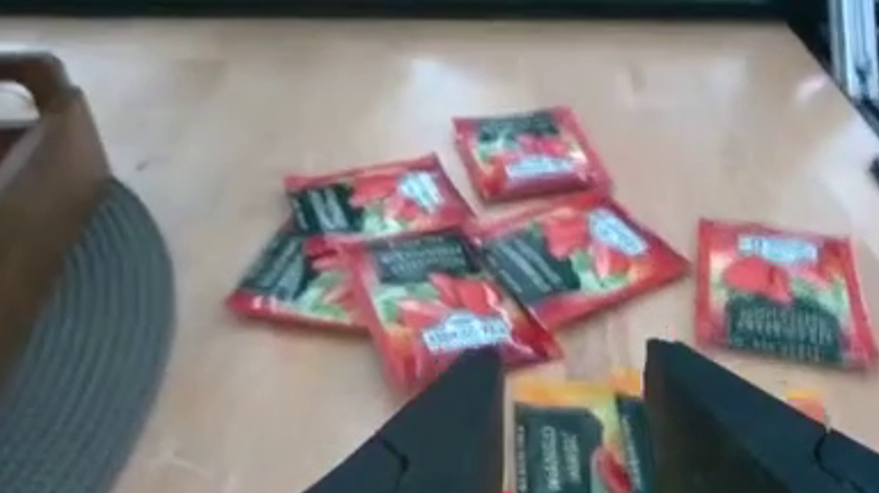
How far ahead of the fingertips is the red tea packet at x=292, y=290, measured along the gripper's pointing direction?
16.9 cm

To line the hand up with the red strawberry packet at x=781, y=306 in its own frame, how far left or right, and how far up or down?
right: 9.8 cm / down: 7.0 cm

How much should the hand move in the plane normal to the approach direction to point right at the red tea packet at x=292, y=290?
left: 9.2 cm / down: 6.5 cm

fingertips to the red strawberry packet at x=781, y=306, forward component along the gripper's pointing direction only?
16.4 cm

